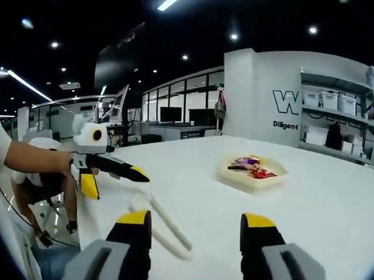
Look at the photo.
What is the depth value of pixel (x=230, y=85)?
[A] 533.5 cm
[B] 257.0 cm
B

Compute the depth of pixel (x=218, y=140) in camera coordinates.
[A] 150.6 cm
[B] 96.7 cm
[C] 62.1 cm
B

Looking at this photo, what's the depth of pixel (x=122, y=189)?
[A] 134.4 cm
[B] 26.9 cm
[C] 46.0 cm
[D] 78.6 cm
B

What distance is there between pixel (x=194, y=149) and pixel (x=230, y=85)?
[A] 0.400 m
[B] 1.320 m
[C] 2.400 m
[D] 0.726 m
C

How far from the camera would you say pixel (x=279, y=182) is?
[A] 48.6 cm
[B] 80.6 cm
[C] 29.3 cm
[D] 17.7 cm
C

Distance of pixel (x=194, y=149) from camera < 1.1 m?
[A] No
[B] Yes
B

